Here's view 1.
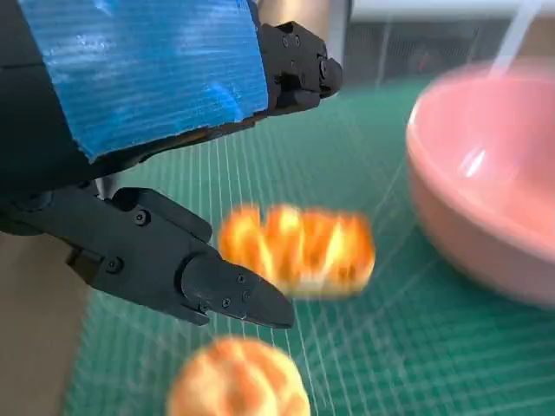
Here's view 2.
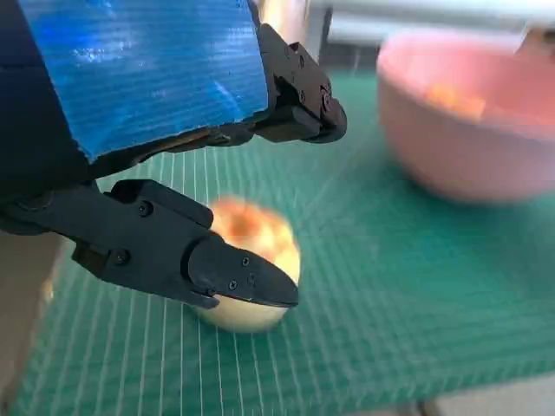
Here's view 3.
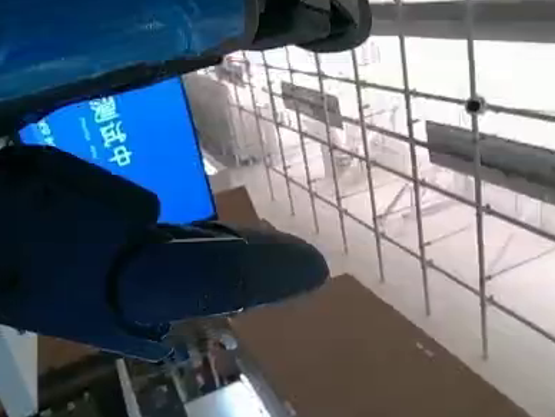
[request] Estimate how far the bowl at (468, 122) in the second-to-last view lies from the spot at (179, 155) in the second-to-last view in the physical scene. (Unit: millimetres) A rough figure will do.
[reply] 240 mm.
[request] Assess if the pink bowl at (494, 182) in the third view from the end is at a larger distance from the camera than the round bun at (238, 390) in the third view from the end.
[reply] Yep.
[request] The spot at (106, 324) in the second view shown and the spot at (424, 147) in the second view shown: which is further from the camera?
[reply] The spot at (424, 147) in the second view shown.
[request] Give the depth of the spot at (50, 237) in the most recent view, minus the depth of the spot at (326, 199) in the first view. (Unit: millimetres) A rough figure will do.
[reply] -234 mm.
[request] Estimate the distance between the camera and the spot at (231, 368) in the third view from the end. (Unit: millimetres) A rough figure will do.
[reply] 175 mm.
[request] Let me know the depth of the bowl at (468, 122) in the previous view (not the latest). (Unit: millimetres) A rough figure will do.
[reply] 210 mm.
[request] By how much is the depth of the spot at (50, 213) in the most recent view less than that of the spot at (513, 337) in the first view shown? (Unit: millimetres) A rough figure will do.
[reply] 140 mm.
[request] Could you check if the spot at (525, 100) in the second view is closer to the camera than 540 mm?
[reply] Yep.
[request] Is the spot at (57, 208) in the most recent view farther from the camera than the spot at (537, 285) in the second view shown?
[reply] Nope.
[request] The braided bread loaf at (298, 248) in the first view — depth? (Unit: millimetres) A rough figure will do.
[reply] 217 mm.
